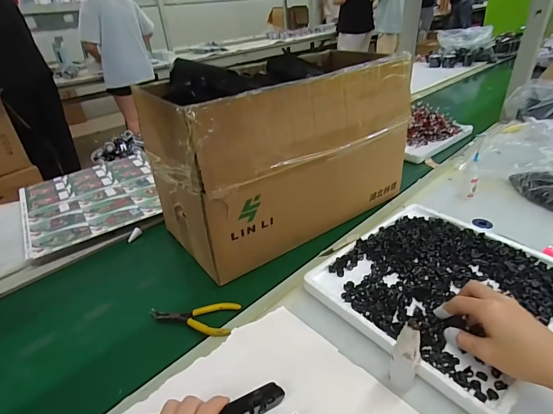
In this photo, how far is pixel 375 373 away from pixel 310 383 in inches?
2.80

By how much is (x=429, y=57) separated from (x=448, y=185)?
1.283 metres

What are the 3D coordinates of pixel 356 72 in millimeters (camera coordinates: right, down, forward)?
(114, -193, 491)

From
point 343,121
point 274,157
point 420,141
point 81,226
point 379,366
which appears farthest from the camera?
point 420,141

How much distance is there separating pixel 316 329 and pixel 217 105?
28.8 cm

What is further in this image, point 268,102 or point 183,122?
point 268,102

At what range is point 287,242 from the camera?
56.0 centimetres

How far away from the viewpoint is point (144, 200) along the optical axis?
72.1 cm

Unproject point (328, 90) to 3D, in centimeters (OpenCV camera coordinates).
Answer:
(7.1, -16.0, 47.1)

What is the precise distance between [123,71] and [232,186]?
2.258 m

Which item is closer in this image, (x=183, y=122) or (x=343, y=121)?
(x=183, y=122)

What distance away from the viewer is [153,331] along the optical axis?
1.645 feet

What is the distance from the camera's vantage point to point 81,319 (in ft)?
1.604

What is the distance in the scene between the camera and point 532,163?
2.057 feet

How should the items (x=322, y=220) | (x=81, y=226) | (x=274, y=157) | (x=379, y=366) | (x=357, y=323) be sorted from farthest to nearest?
(x=81, y=226) → (x=322, y=220) → (x=274, y=157) → (x=357, y=323) → (x=379, y=366)

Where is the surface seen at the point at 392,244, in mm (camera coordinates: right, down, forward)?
(172, 55, 508)

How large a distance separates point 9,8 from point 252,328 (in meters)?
2.221

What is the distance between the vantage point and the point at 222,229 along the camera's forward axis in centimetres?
46.1

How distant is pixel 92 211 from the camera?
0.697 m

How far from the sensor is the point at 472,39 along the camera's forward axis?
1.677 metres

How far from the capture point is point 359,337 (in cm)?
39.9

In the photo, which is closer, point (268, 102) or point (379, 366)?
point (379, 366)

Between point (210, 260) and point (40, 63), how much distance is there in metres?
2.158
